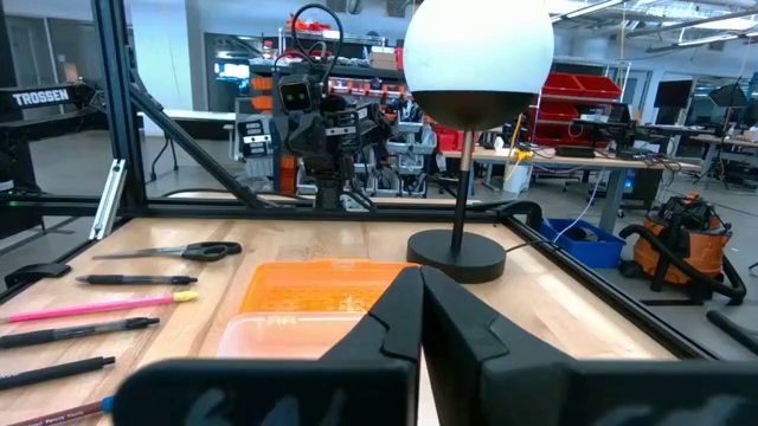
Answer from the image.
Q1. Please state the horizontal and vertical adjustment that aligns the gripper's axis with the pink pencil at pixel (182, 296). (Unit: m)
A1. Left 0.237 m; down 0.185 m.

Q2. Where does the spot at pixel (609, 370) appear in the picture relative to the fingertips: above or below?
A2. Below.

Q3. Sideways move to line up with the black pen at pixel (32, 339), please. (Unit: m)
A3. Left 0.329 m.

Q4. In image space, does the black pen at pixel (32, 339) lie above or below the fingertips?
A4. Below.

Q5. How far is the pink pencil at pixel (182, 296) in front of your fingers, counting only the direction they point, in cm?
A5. 28.0 cm.

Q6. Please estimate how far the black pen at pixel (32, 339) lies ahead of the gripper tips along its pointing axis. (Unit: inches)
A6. 7.5 in.

